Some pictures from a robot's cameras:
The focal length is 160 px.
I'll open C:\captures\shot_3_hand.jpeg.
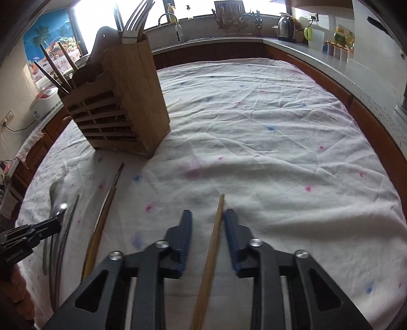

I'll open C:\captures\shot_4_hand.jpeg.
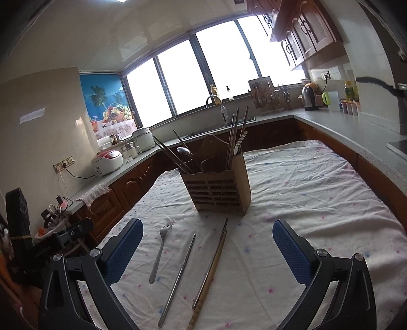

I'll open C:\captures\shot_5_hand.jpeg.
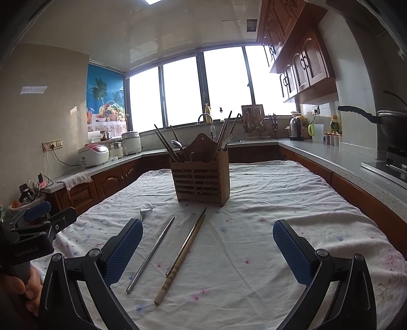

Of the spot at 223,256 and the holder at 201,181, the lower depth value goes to the spot at 223,256.
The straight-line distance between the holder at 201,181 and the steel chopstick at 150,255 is 213 millimetres.
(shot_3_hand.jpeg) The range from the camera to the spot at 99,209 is 145 millimetres.
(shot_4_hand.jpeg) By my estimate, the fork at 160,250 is 309 millimetres from the camera.
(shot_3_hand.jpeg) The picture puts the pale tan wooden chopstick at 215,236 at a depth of 113 millimetres.
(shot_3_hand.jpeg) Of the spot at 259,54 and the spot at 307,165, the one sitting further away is the spot at 259,54.
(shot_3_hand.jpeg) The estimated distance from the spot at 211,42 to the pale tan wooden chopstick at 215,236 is 1168 millimetres.
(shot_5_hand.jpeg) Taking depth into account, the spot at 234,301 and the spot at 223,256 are 82 millimetres apart.
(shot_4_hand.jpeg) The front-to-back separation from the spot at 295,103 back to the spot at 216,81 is 473 millimetres.
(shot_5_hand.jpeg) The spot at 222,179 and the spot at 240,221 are 113 millimetres apart.
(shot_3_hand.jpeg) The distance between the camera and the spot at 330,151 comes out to 140 millimetres.
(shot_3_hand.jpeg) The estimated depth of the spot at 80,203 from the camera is 154 millimetres.
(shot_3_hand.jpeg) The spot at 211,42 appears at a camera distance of 791 millimetres.
